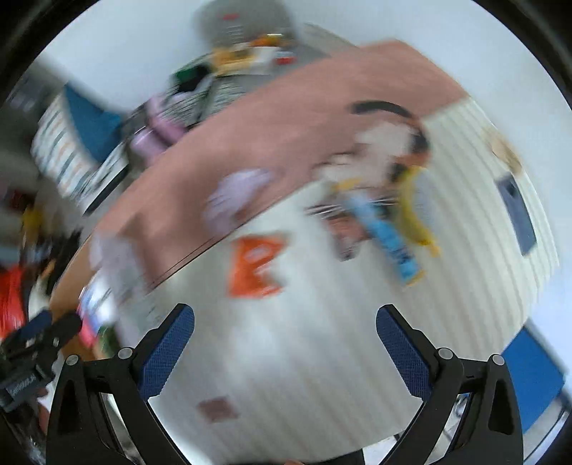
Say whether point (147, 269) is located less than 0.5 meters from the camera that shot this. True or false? True.
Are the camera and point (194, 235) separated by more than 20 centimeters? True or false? True.
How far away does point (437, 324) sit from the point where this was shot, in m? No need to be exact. 0.23 meters.
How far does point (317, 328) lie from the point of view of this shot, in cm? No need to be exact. 27 centimeters.
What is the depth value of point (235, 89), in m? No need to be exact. 0.72 meters.
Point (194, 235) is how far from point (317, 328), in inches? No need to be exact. 9 inches.
